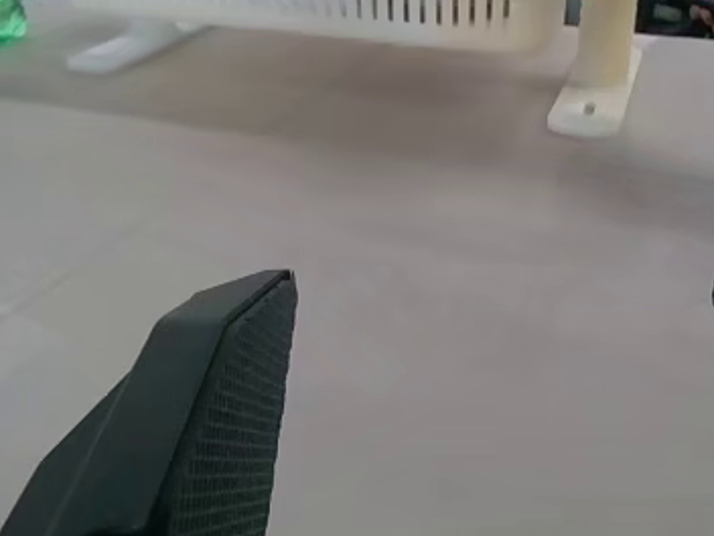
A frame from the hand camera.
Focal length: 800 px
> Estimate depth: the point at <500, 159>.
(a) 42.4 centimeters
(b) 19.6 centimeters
a
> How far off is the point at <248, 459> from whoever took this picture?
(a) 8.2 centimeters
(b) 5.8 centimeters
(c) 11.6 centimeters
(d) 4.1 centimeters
a
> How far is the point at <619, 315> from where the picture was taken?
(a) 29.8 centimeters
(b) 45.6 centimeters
a
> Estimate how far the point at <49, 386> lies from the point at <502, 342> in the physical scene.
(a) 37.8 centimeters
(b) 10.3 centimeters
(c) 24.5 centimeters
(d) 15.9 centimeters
d
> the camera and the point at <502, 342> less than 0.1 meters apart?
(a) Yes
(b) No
b
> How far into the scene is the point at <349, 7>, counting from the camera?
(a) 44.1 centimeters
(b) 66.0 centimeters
a
